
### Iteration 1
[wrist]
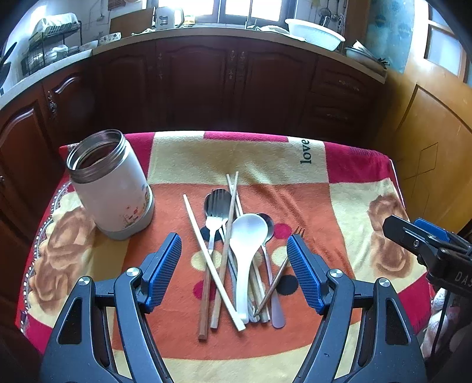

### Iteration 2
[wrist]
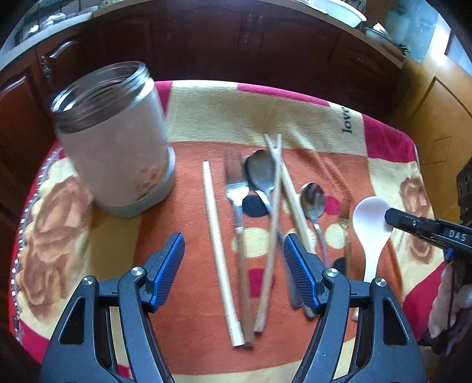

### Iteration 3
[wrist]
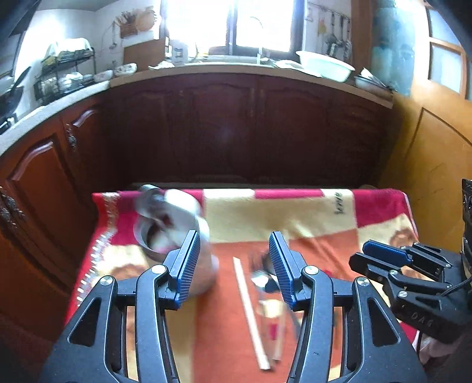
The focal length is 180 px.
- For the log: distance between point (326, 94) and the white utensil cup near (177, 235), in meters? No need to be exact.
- About 0.99 metres
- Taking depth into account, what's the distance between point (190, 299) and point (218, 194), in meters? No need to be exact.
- About 0.20 metres
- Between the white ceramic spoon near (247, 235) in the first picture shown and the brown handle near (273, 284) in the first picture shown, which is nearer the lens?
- The brown handle
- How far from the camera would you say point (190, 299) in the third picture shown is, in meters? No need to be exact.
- About 0.25 metres
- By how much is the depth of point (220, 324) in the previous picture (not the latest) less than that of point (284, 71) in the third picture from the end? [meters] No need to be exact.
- 0.62 metres
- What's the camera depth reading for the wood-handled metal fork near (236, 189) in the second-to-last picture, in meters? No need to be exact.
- About 0.20 metres
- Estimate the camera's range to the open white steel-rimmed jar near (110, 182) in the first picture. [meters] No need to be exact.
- About 0.17 metres
